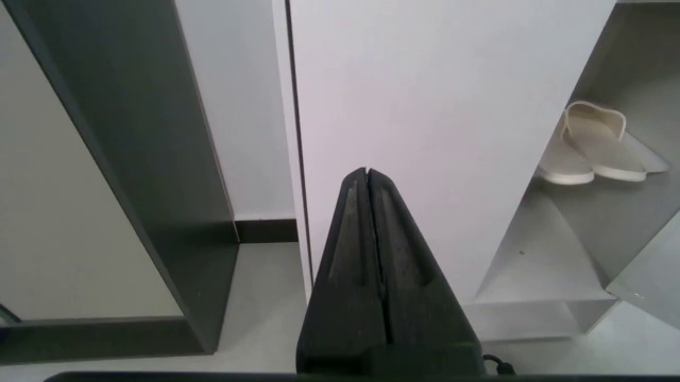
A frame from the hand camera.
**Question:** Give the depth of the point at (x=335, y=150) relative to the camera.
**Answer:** 0.341 metres

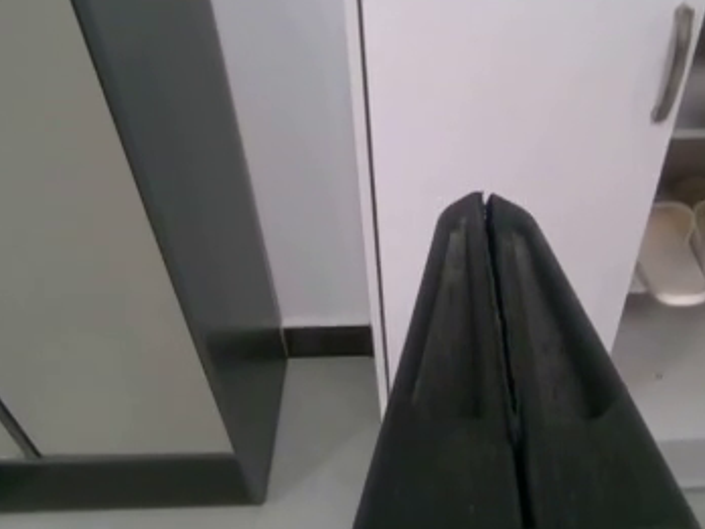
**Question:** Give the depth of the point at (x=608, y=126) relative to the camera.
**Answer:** 0.519 metres

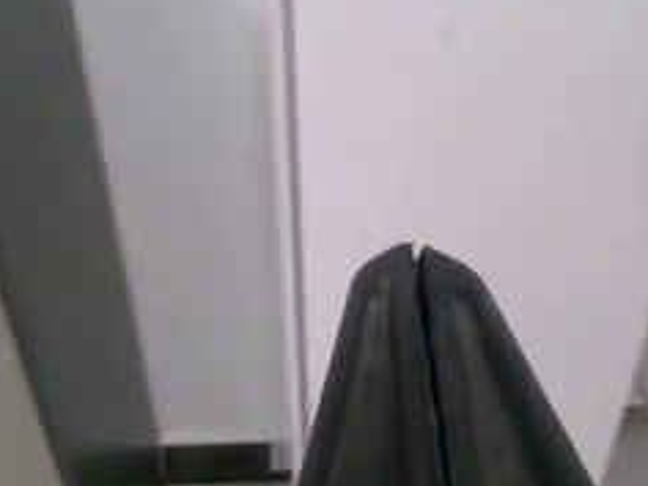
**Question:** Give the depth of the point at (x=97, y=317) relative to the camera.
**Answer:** 0.833 metres

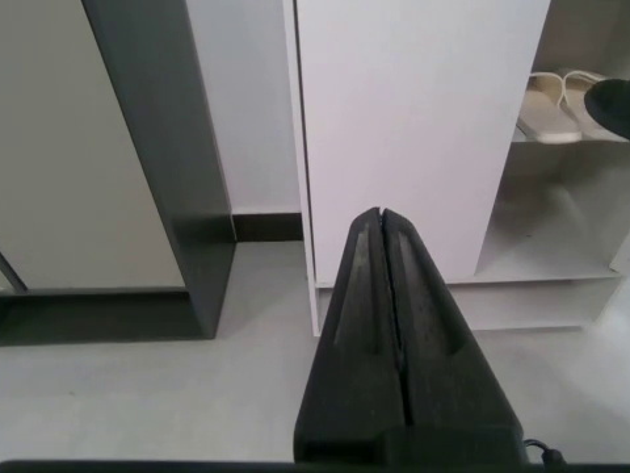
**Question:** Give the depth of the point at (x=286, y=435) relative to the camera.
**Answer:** 0.641 metres

